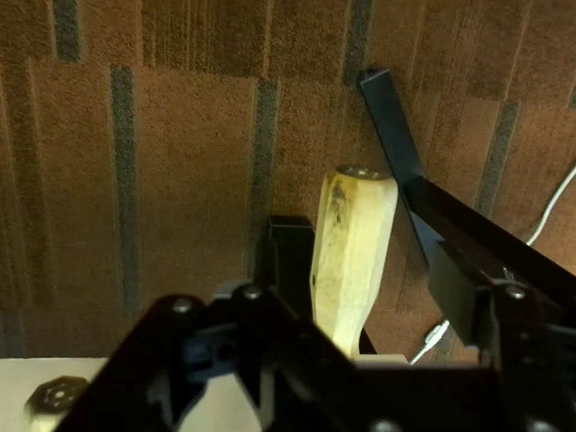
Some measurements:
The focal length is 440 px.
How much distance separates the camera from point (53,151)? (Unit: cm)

98.0 centimetres.

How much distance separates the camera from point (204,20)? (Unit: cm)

92.9 centimetres.

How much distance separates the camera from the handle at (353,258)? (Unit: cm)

21.3 centimetres.

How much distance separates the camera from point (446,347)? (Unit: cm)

137.6 centimetres.

